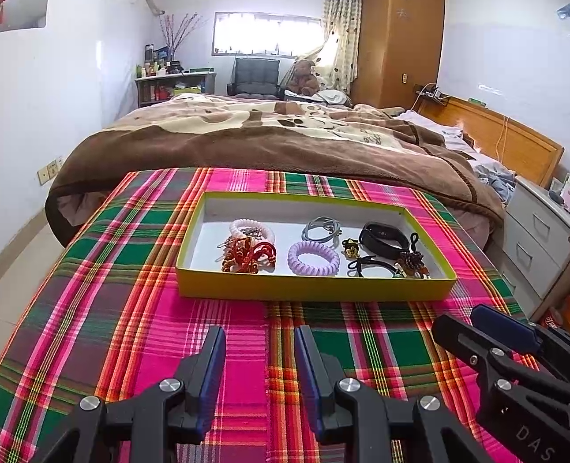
> Which one's further back, the brown blanket at (265, 140) or the shallow yellow-green tray at (309, 287)?
the brown blanket
> Which one's further back, point (193, 81) or point (421, 138)?
point (193, 81)
> Which one's further back, point (343, 96) or the plaid cloth at (132, 307)?
point (343, 96)
> Which one's further back, point (278, 424) or point (363, 114)?
point (363, 114)
> Which one's further back, point (262, 50) or point (326, 124)?
point (262, 50)
> Find the real distance, not the image one, between the plaid cloth at (132, 307) and the brown blanket at (265, 140). Roughly is fine.
0.7 m
> Estimate, in the real 3D scene, the distance from point (278, 424) to point (326, 124). Roughly is fine.
1.2 m
